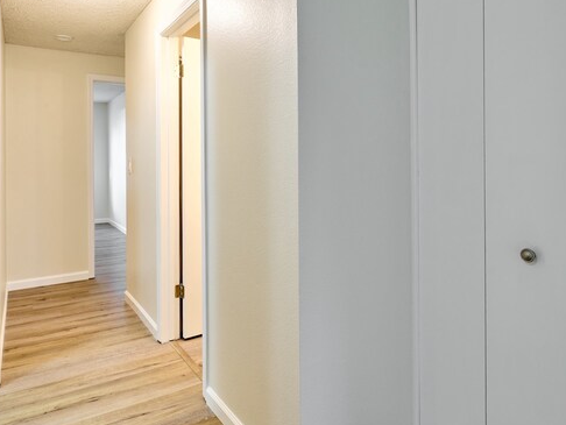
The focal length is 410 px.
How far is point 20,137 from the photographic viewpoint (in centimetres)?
411

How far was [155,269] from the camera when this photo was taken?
3035 mm

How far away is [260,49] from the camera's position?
164 centimetres

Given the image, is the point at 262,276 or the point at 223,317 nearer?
the point at 262,276

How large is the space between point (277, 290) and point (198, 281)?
5.15 ft

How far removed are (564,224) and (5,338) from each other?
349 centimetres

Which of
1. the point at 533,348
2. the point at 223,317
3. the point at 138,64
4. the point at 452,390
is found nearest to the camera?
the point at 533,348

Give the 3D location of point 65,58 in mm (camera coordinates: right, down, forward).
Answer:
(-2353, -1665, 4252)

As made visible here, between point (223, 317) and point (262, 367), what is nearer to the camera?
point (262, 367)

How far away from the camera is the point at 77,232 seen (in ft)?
14.8

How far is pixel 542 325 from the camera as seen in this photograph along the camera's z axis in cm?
139

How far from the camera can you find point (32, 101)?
413cm

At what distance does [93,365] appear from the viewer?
8.61ft

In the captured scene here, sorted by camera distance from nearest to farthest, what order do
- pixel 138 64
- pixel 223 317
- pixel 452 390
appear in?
1. pixel 452 390
2. pixel 223 317
3. pixel 138 64

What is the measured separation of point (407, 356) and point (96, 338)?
2278 mm

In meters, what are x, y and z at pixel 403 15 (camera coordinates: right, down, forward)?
(0.51, -0.83, 1.70)

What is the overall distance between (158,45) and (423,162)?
208 centimetres

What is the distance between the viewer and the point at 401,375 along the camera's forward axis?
1.79 metres

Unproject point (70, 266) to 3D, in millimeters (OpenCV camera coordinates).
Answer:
(-2360, 591, 4485)

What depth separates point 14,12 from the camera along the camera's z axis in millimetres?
3077

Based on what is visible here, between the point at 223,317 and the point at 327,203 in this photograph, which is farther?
the point at 223,317

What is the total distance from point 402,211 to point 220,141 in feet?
3.00

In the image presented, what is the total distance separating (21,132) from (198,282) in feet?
8.90
